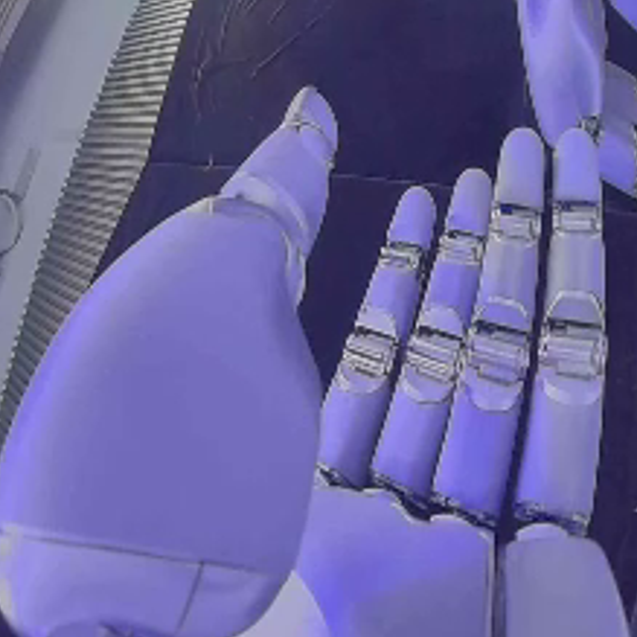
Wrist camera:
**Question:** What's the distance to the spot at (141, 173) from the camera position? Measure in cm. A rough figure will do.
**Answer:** 110 centimetres

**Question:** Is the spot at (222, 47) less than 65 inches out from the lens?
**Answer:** yes

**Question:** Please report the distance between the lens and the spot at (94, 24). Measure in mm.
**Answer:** 1413 millimetres

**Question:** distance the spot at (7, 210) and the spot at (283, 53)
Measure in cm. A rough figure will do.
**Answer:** 128 centimetres

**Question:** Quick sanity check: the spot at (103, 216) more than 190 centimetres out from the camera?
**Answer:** no

